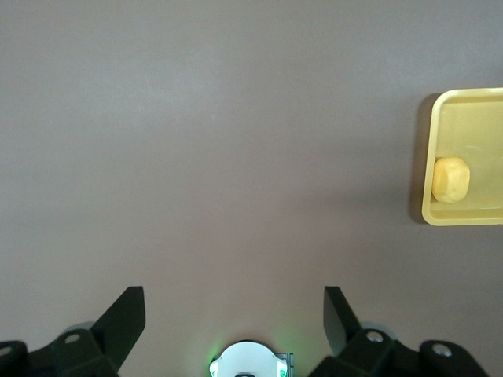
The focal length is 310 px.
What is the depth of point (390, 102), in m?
0.58
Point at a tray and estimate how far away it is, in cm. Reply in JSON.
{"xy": [471, 126], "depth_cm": 58.7}
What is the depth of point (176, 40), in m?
0.57
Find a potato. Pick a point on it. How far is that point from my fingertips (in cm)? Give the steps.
Where the fingertips would meet: pixel (234, 306), depth ≈ 16.4 cm
Potato: pixel (450, 179), depth ≈ 57.2 cm
Forward = object depth - fingertip depth = 57.2 - 16.4 = 40.8 cm
Right of the fingertips ≈ 38.3 cm
Down from the fingertips ≈ -8.6 cm
Total distance = √(forward² + right² + down²) = √(40.8² + 38.3² + (-8.6)²) = 56.6 cm
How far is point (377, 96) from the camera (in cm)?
57.8
